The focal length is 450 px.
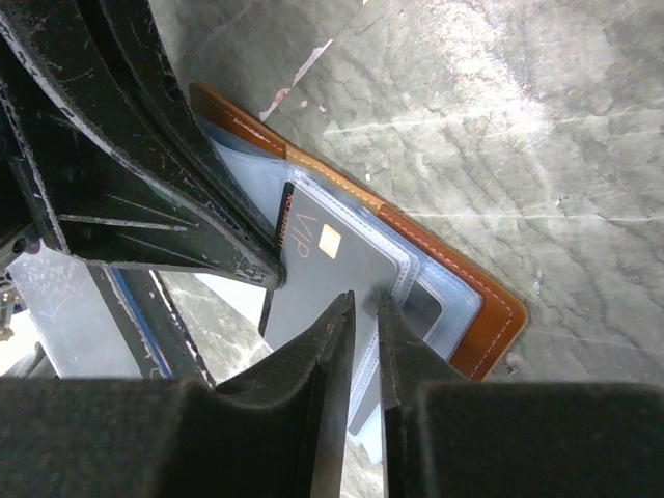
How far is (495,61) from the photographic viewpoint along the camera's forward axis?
108 mm

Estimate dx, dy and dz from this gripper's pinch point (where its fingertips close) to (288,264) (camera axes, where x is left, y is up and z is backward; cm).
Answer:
(2.8, 1.2, -3.5)

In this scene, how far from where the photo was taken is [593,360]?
115 millimetres

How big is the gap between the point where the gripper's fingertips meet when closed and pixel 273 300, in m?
0.063

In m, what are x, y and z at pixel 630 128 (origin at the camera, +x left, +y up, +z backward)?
(-0.065, 0.027, -0.091)

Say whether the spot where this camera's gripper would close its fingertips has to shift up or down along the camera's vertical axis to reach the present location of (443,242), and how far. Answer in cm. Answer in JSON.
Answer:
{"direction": "up", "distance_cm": 2.0}

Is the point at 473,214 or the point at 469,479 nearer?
the point at 469,479

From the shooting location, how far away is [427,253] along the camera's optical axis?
141 mm

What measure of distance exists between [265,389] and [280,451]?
0.021 metres

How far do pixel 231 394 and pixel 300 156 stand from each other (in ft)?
0.369

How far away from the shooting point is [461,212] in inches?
5.09

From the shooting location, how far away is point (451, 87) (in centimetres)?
11.9

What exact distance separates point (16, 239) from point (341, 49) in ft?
0.433

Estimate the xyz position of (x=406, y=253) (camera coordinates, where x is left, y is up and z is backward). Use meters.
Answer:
(-0.024, -0.002, -0.144)

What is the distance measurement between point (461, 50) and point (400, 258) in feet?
0.213

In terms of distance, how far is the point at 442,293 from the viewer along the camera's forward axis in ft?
0.458

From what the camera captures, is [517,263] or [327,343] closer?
[327,343]

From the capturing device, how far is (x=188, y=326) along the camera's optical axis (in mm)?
307

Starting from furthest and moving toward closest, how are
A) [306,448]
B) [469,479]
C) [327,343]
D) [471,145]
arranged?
[471,145]
[327,343]
[306,448]
[469,479]

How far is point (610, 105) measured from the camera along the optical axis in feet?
0.305

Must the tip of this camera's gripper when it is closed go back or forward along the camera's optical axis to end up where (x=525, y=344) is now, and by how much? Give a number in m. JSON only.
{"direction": "back", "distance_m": 0.020}

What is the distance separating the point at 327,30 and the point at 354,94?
2.2 centimetres

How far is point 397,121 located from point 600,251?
0.068 metres

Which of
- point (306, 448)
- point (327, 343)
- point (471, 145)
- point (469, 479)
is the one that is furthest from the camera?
point (471, 145)

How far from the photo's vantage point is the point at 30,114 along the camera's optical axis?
14.0 cm

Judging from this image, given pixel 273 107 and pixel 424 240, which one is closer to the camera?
pixel 424 240

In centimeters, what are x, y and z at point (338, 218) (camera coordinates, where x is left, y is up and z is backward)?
(-0.3, 1.1, -16.0)
